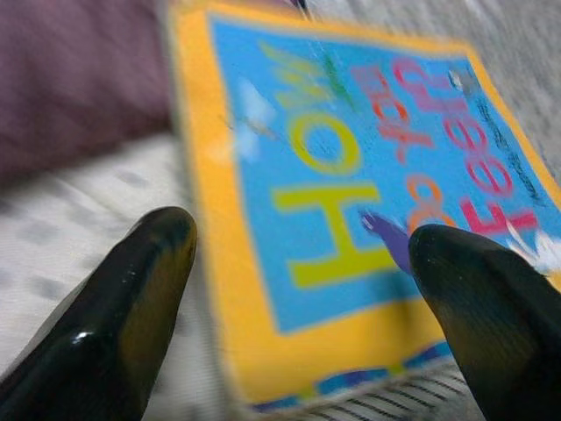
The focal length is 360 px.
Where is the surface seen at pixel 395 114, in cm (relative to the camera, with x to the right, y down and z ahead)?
(5.1, -4.3, 15.8)

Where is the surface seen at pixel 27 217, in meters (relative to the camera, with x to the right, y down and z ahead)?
(-0.079, 0.002, 0.110)

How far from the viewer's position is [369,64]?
0.17 metres

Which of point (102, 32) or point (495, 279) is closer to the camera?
point (495, 279)

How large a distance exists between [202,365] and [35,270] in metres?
0.06

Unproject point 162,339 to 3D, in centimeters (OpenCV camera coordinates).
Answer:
(-2.7, 2.9, 8.0)

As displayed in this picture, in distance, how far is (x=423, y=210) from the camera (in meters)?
0.13

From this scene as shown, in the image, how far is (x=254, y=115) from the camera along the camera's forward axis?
0.13 m

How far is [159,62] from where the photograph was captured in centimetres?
12.2

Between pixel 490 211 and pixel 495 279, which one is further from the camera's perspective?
pixel 490 211

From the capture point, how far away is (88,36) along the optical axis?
105 millimetres

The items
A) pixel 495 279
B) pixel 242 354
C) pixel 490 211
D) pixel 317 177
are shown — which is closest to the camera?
pixel 495 279

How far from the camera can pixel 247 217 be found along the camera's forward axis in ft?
0.36

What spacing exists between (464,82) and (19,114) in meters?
0.20

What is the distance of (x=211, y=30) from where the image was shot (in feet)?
0.45

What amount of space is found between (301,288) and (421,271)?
0.03 meters

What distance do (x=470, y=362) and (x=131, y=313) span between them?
0.07 m

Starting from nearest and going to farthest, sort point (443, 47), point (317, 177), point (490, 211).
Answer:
1. point (317, 177)
2. point (490, 211)
3. point (443, 47)

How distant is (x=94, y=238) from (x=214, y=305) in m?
0.05

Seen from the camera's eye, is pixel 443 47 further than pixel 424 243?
Yes

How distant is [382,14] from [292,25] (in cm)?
11.0

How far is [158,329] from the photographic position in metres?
0.07

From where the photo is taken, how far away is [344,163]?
132 mm
